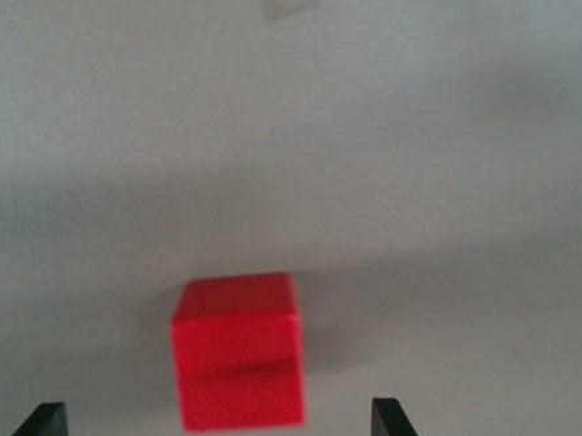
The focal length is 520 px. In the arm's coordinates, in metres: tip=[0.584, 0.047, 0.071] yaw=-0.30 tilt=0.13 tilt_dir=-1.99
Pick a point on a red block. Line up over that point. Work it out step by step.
Red block: at (233, 324)
Spot straight below the gripper: (229, 354)
Error right in the picture ≈ 0.002 m
Error up in the picture ≈ 0.012 m
Picture right, in the arm's axes = (cos(yaw), sin(yaw)) = (cos(-0.30), sin(-0.30)) = (0.955, -0.296)
Picture up, in the arm's axes = (-sin(yaw), cos(yaw)) = (0.296, 0.955)
Move = error right × picture right + error up × picture up = 0.002 × (0.955, -0.296) + 0.012 × (0.296, 0.955) = (0.005, 0.011) m
Goal = tip + move = (0.584, 0.047) + (0.005, 0.011) = (0.589, 0.058) m
Length of the move = √(0.005² + 0.011²) = 0.012 m
Lined up before moving (within 0.02 m)? 0.012 < 0.02, so yes
